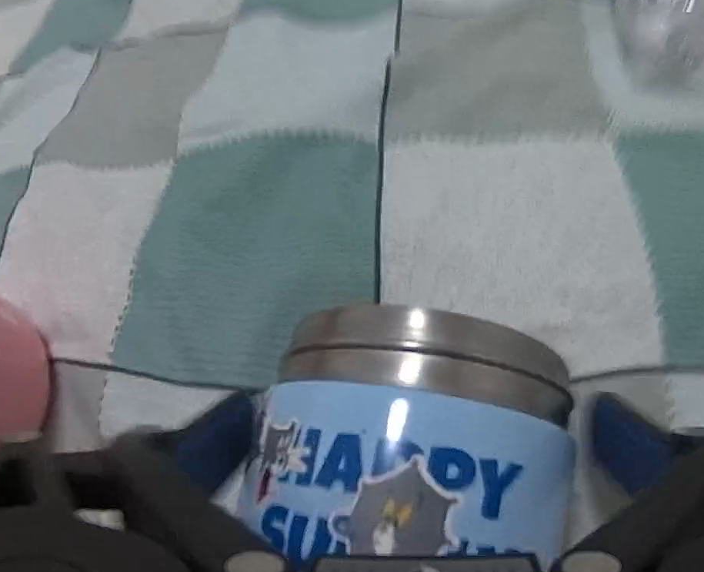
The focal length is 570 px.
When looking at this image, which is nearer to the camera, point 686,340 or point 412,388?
point 412,388

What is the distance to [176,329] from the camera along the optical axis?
20.2 centimetres

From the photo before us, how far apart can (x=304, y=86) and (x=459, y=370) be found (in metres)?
0.186

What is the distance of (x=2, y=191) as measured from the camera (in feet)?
0.882

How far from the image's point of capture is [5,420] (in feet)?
0.592

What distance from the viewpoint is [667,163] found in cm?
19.1

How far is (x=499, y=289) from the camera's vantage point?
0.611 feet

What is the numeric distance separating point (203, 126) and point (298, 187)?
0.215 feet

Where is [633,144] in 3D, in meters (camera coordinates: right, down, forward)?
(0.109, -0.055, 0.198)

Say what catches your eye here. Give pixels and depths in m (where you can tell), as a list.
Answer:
- blue cup (417, 448): 0.091 m
- clear plastic bottle (678, 1)

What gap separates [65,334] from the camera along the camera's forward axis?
0.703 feet

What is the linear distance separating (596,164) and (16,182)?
285mm

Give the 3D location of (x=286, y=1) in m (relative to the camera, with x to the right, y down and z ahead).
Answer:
(-0.040, -0.155, 0.285)

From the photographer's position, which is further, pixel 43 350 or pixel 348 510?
pixel 43 350

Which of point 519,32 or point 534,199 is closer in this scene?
point 534,199

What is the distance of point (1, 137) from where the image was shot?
0.959 ft

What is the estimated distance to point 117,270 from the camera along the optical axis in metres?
0.220

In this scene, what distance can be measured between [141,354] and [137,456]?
12.2 centimetres
